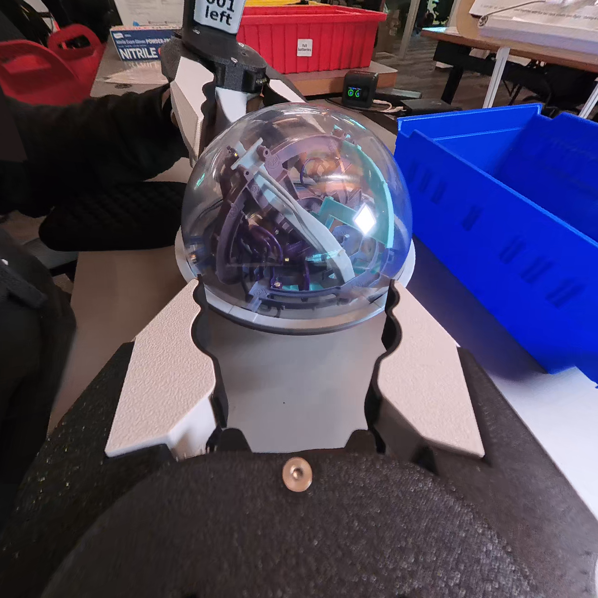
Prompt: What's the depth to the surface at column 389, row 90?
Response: 0.636m.

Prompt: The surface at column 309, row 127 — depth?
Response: 0.127m.

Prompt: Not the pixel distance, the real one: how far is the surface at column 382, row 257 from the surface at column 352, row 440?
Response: 0.098m.

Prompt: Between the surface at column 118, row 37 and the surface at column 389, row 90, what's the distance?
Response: 0.743m.

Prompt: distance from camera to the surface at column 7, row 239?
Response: 0.210m.

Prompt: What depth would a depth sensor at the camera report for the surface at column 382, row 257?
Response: 0.133m.

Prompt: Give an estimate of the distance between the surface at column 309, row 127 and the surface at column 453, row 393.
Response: 0.132m.

